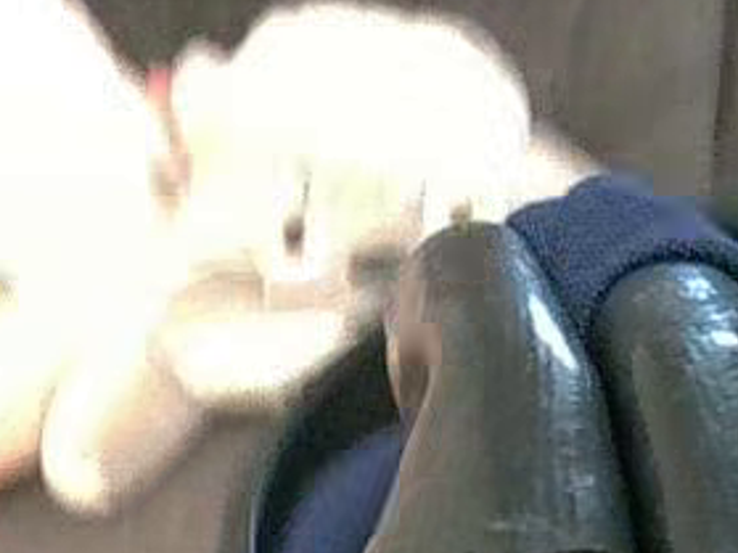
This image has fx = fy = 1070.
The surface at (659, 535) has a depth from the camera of 6 centimeters.
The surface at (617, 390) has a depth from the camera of 7 centimeters.
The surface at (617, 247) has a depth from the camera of 8 centimeters.
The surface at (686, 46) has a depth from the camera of 78 centimeters.
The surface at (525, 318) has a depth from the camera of 7 centimeters.
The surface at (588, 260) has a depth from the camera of 8 centimeters.
